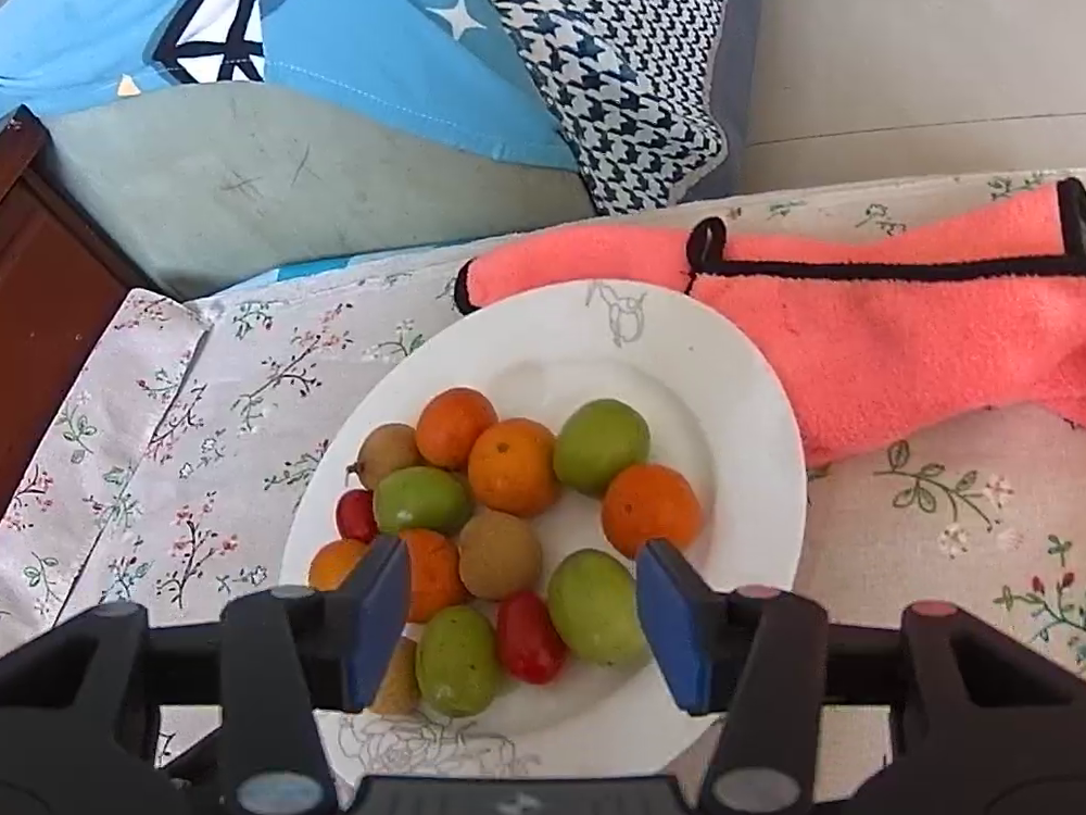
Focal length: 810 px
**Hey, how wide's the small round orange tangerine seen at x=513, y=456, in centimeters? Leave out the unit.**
3.0

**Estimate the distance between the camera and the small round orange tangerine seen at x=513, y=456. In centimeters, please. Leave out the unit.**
27.2

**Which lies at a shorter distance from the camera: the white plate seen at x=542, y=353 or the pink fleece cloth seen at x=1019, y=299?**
pink fleece cloth

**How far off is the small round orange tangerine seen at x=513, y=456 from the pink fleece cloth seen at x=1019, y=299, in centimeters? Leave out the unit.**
17.0

